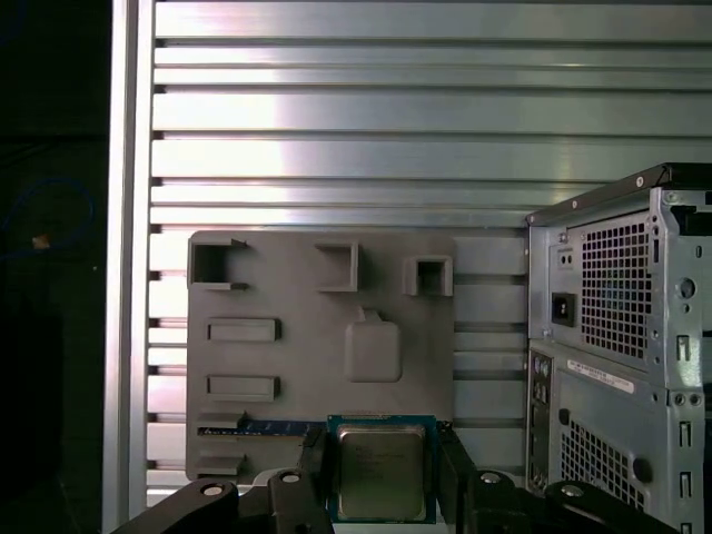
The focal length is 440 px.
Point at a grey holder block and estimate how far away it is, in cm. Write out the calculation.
Pixel: (374, 361)
Edges: (346, 345), (399, 345)
Span in pixels = 399 - 346 = 53 px
Real span ~ 2.7 cm
Depth = focal length * real span / span in pixels = 440 * 2.7 / 53 = 22.4 cm
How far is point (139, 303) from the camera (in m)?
0.370
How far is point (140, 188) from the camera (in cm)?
37.1
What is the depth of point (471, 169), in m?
0.367
